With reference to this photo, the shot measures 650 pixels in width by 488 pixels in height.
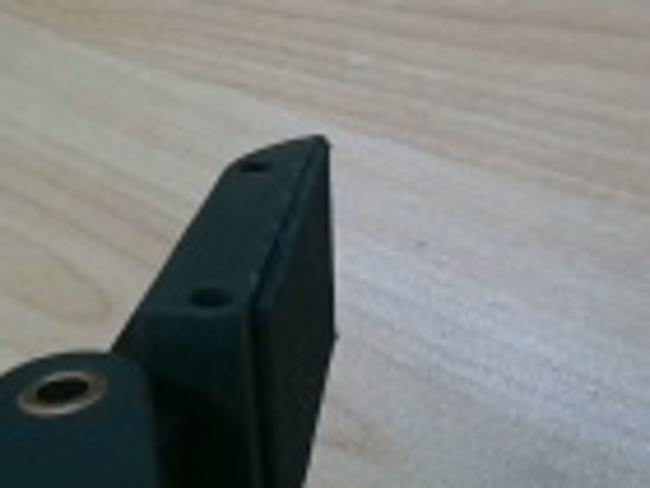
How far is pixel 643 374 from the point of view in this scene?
136 mm

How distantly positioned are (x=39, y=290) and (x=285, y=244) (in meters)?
0.10

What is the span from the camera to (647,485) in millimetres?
127

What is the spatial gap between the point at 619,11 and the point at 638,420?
0.266ft

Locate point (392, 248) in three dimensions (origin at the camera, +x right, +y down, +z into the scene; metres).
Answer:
(0.011, 0.001, 0.158)

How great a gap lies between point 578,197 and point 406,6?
57 mm

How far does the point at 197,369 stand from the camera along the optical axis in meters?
0.07

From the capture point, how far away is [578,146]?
16.1 centimetres

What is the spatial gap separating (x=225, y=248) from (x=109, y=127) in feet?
0.36

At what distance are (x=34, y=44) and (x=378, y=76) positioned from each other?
0.07m

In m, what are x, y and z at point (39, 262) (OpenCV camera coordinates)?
(-0.045, 0.003, 0.171)

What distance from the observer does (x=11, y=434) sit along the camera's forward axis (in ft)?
0.22

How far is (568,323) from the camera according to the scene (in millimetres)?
143

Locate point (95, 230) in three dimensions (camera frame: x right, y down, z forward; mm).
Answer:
(-37, -3, 173)

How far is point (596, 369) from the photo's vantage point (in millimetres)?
138

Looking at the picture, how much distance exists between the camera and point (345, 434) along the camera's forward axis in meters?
0.14

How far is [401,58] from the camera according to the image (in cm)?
18.2

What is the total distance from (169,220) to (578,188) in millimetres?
66
